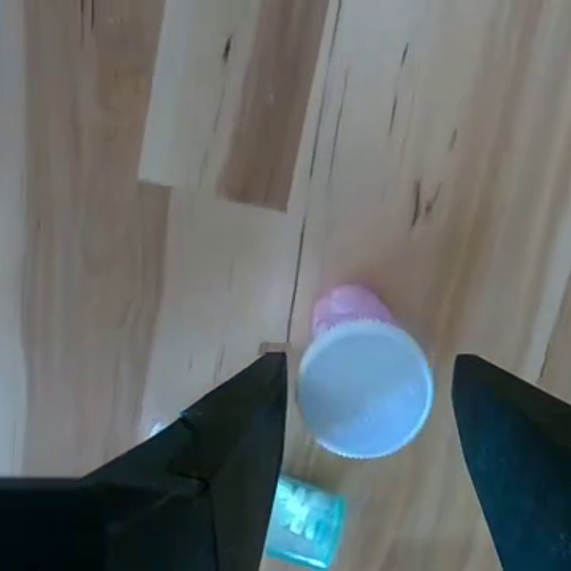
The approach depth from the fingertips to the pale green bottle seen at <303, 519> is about 28 mm.
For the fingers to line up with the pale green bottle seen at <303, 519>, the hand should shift 19 mm left.
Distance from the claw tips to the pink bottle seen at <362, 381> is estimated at 12 mm.
